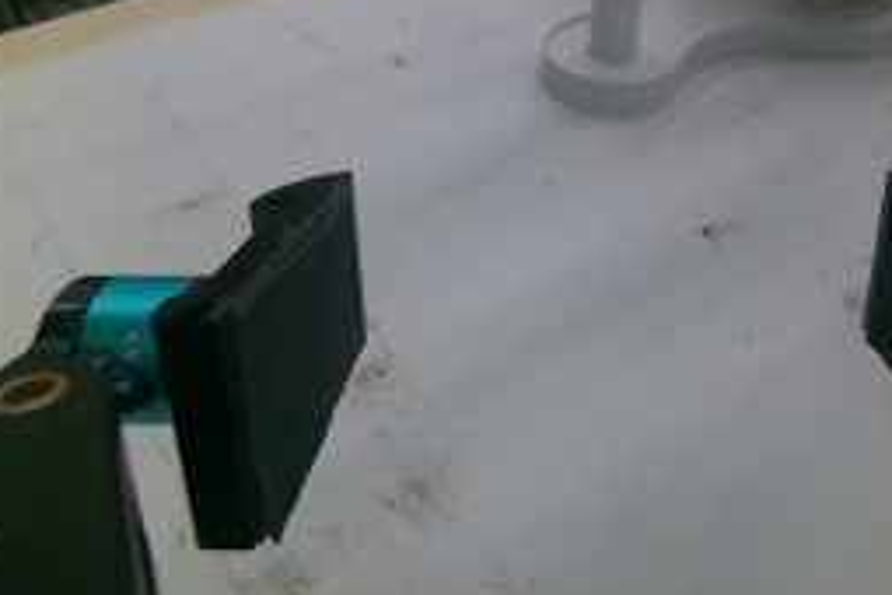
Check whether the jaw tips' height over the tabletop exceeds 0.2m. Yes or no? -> no
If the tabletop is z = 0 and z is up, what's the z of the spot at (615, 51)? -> Its height is 0.018m.
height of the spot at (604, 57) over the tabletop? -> It's 0.015m up.
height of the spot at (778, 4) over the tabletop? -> It's 0.016m up.
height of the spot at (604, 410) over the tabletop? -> It's 0.000m up.
